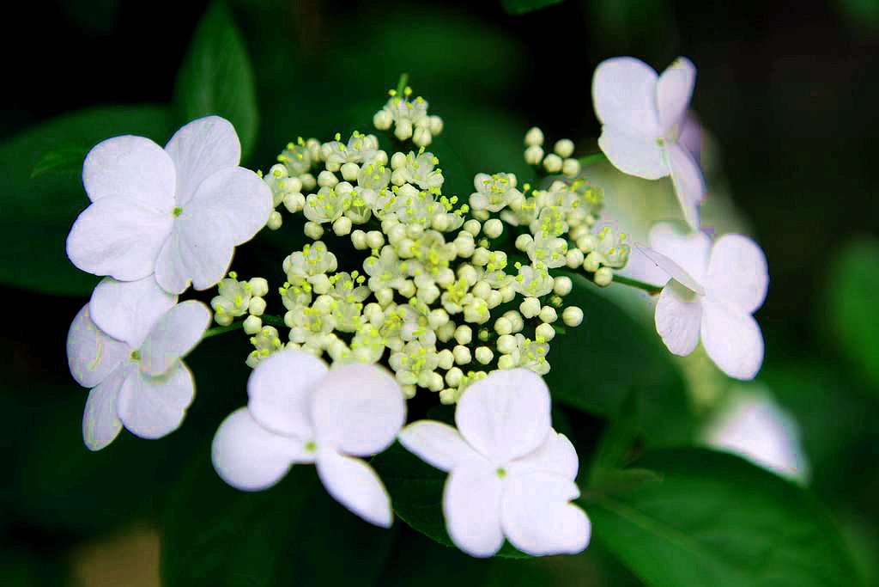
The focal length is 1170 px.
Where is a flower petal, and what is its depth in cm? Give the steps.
Location: (118, 237)
Endpoints: (67, 247), (171, 229)
Apparent span = √((171 − 67)² + (247 − 229)²) = 106 px
Physical span ≈ 1.5 cm
Depth = focal length × physical span ÷ apparent span = 1170 × 1.5 ÷ 106 = 16.6 cm
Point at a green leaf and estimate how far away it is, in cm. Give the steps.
Location: (617, 369)
Endpoints: (564, 301), (689, 440)
Apparent span = √((689 − 564)² + (440 − 301)²) = 187 px
Physical span ≈ 3.4 cm
Depth = focal length × physical span ÷ apparent span = 1170 × 3.4 ÷ 187 = 21.3 cm
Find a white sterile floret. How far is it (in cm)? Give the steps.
Location: (169, 208)
Endpoints: (67, 241), (258, 176)
Apparent span = √((258 − 67)² + (241 − 176)²) = 202 px
Physical span ≈ 2.9 cm
Depth = focal length × physical span ÷ apparent span = 1170 × 2.9 ÷ 202 = 16.8 cm
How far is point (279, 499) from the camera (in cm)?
20.0
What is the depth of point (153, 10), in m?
0.27
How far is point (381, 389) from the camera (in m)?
0.15
